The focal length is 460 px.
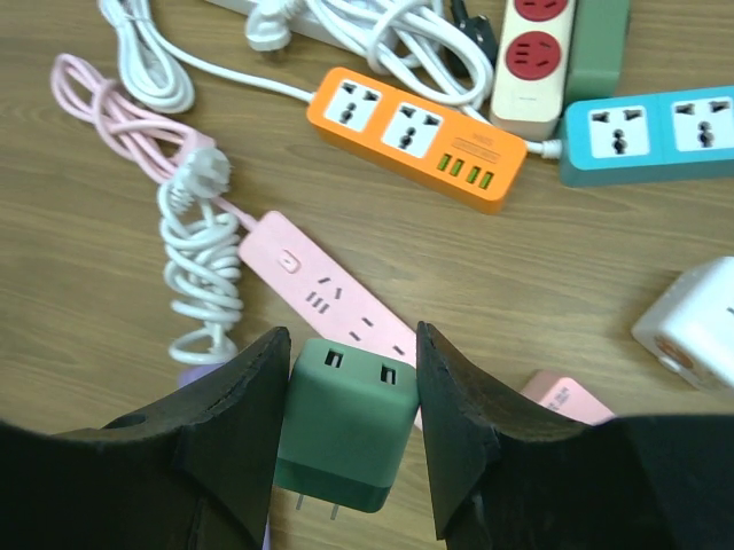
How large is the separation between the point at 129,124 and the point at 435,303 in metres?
0.28

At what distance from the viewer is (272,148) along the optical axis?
0.38 m

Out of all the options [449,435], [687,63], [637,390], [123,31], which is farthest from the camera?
[123,31]

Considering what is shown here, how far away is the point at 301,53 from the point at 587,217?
10.52 inches

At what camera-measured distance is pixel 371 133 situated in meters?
0.33

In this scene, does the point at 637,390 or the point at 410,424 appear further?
the point at 637,390

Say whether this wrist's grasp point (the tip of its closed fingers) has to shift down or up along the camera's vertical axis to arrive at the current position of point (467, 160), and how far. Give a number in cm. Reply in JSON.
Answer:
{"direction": "up", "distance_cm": 9.9}

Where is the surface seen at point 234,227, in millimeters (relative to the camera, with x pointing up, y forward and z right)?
(37, 333, -99)

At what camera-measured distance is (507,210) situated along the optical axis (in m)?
0.33

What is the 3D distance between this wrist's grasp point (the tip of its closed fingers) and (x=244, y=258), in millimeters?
199

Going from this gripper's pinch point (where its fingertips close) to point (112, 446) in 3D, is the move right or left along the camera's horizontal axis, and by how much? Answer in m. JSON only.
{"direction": "left", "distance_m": 0.022}

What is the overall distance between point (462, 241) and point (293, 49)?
22.2 centimetres

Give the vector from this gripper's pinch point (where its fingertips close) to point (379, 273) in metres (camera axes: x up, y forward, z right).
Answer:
(0.023, 0.190, 0.013)

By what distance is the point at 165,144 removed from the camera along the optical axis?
392mm

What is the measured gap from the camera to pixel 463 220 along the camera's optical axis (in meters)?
0.33

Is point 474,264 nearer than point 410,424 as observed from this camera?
No

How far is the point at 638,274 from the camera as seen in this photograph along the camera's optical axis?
0.30 meters

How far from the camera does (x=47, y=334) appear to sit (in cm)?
38.9

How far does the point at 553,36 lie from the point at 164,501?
354mm

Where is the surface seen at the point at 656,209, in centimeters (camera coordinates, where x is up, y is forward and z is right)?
(4.7, 30.7, 19.7)

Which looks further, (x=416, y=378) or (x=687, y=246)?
(x=687, y=246)

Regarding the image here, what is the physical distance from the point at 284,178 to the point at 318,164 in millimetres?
30

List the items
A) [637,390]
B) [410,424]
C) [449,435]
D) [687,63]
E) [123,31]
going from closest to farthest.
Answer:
[449,435], [410,424], [637,390], [687,63], [123,31]

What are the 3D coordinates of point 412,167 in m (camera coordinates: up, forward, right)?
(0.077, 0.319, 0.030)

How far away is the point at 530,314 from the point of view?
31.3cm

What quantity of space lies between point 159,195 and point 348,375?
0.801 ft

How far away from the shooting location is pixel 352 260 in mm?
345
